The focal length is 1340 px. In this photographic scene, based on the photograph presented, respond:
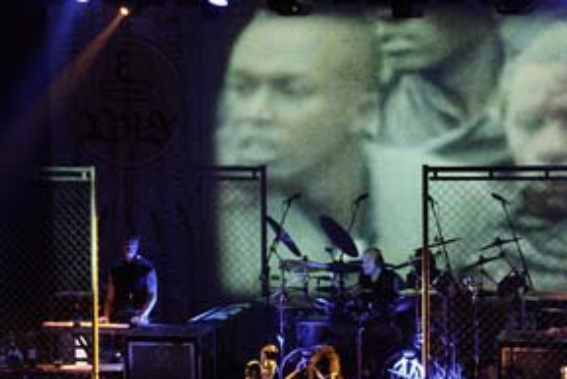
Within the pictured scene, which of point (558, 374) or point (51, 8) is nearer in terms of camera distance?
point (558, 374)

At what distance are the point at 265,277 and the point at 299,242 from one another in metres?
1.36

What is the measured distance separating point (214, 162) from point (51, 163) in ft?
8.18

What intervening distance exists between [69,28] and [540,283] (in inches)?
314

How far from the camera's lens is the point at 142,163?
20.3 metres

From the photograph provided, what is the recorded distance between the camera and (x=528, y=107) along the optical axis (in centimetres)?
1944

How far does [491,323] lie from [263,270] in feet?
10.8

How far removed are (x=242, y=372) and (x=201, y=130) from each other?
14.3ft

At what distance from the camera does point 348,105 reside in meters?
20.0

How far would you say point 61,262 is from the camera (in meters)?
20.1

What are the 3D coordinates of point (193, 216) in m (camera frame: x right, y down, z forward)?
(-1.36, 0.41, 20.22)

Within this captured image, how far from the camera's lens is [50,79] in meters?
20.2

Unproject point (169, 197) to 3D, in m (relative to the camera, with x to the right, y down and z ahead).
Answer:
(-1.72, 0.12, 20.25)

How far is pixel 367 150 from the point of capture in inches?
784

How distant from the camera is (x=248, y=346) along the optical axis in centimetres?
1903

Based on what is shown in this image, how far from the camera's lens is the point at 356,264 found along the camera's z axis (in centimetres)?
1777

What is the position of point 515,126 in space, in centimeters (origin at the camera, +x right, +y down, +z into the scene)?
(338, -92, 1951)

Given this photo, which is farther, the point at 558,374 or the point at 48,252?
the point at 48,252

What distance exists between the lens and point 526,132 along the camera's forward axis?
19448 millimetres

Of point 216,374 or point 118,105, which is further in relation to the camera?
point 118,105

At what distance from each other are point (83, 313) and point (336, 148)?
4.80 meters
